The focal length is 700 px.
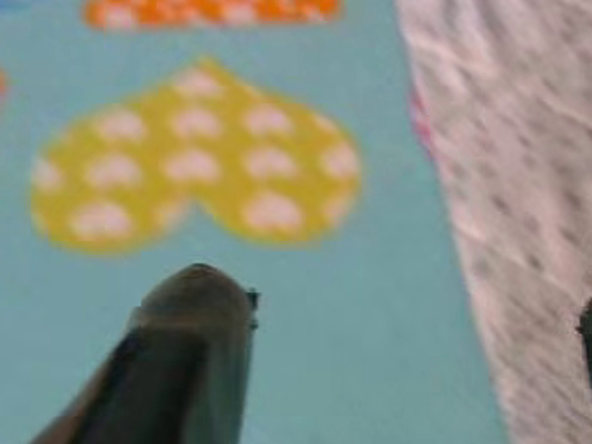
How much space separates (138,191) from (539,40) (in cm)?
22.9

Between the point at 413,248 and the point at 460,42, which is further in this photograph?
the point at 460,42

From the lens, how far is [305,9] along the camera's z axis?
39.3cm

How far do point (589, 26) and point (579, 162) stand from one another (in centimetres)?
12.5

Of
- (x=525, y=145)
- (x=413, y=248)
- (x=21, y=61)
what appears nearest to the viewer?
(x=413, y=248)

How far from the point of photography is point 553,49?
368mm

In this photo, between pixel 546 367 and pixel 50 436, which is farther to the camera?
pixel 546 367

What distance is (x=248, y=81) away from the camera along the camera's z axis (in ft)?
1.122

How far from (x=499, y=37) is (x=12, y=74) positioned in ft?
0.806

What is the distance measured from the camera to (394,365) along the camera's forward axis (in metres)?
0.217

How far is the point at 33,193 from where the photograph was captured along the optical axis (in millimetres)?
287

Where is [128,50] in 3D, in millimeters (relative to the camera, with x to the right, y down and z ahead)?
(-82, -84, 365)

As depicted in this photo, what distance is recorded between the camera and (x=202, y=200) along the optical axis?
0.918 ft

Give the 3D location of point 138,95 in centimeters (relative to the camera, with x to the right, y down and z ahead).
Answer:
(-7.1, -5.7, 33.6)

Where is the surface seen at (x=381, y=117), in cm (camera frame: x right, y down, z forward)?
(3.8, -4.6, 31.7)

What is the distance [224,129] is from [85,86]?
0.076 m

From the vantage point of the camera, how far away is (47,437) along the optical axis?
0.065 m

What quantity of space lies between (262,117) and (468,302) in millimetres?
132

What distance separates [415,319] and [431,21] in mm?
218

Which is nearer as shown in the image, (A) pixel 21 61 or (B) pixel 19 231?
(B) pixel 19 231

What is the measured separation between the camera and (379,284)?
24.3cm

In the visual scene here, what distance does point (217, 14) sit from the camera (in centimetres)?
39.0

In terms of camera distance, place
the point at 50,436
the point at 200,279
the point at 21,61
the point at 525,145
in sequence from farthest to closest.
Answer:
the point at 21,61, the point at 525,145, the point at 200,279, the point at 50,436
